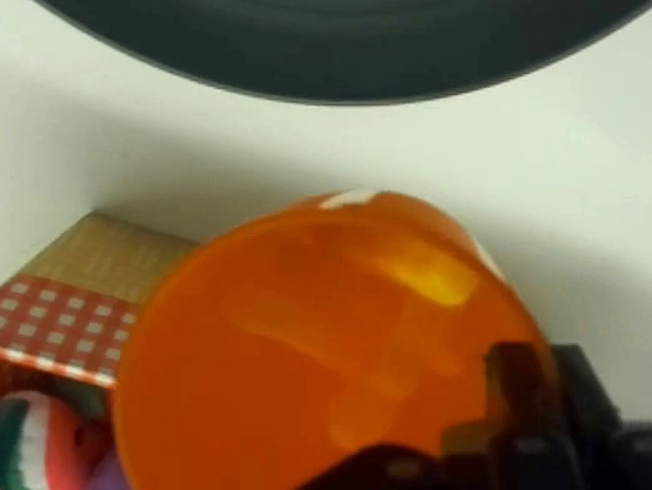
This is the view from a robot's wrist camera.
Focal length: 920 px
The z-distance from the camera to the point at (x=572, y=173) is 35 cm.
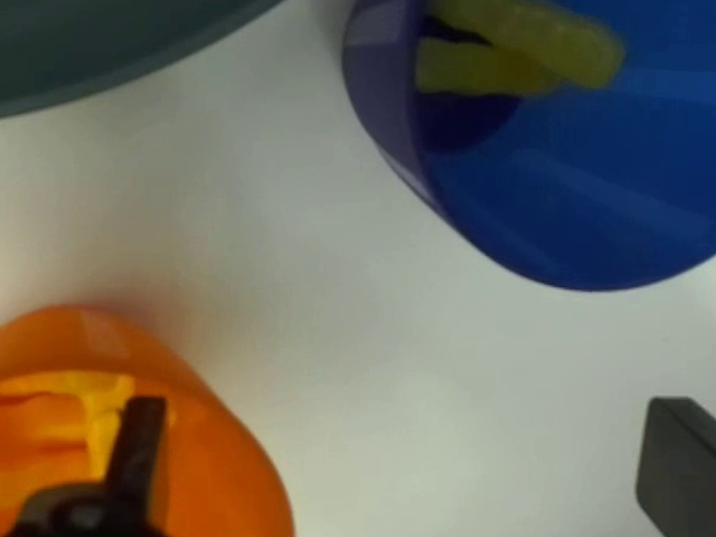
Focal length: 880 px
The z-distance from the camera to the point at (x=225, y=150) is 21 cm.
